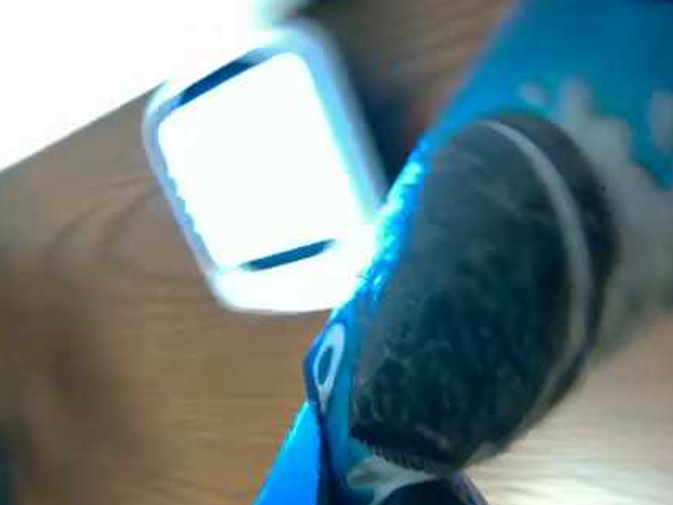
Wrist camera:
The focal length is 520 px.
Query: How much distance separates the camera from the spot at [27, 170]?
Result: 45.2 centimetres or so.
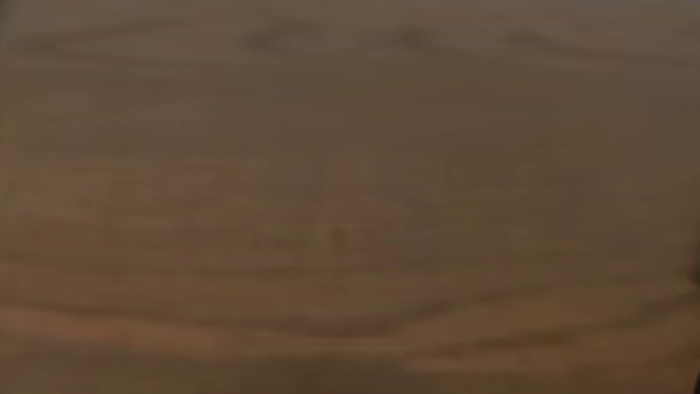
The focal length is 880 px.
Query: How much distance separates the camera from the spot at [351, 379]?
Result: 32.6 centimetres or so.
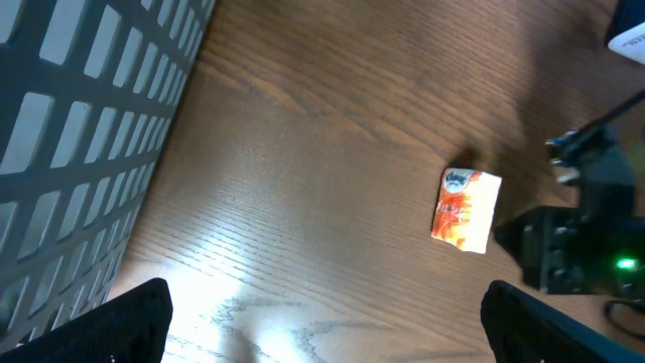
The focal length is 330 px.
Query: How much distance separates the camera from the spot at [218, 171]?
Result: 31.5 centimetres or so.
